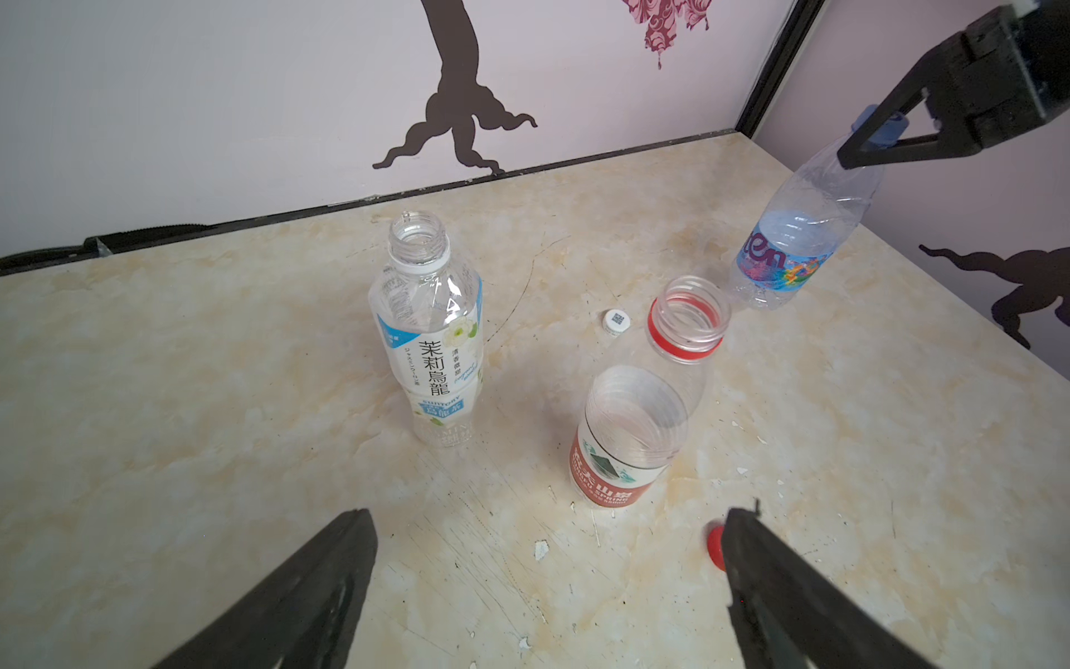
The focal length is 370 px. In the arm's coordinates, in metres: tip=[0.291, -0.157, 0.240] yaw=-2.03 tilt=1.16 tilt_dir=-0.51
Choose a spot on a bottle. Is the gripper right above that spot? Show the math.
Bottle: pixel (603, 458)
Where the gripper would land: (509, 609)
Error right in the image ≈ 0.049 m
Error up in the image ≈ 0.061 m
Image right, in the arm's axes = (cos(yaw), sin(yaw)) = (cos(-2.03), sin(-2.03)) = (-0.443, -0.896)
Image up, in the arm's axes = (-sin(yaw), cos(yaw)) = (0.896, -0.443)
Move = error right * image right + error up * image up = 0.049 * (-0.443, -0.896) + 0.061 * (0.896, -0.443) = (0.033, -0.071) m
Target = tip + move = (0.291, -0.157) + (0.033, -0.071) = (0.324, -0.228) m
Length of the move = sqrt(0.033^2 + (-0.071)^2) = 0.078 m
Lined up (within 0.02 m)? 0.078 >= 0.02, so no
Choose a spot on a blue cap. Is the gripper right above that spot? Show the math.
Blue cap: pixel (886, 135)
Where the gripper would land: (509, 609)
Error right in the image ≈ 0.264 m
Error up in the image ≈ 0.256 m
Image right, in the arm's axes = (cos(yaw), sin(yaw)) = (cos(-2.03), sin(-2.03)) = (-0.443, -0.896)
Image up, in the arm's axes = (-sin(yaw), cos(yaw)) = (0.896, -0.443)
Move = error right * image right + error up * image up = 0.264 * (-0.443, -0.896) + 0.256 * (0.896, -0.443) = (0.112, -0.350) m
Target = tip + move = (0.291, -0.157) + (0.112, -0.350) = (0.403, -0.507) m
Length of the move = sqrt(0.112^2 + (-0.350)^2) = 0.367 m
Lined up (within 0.02 m)? 0.367 >= 0.02, so no
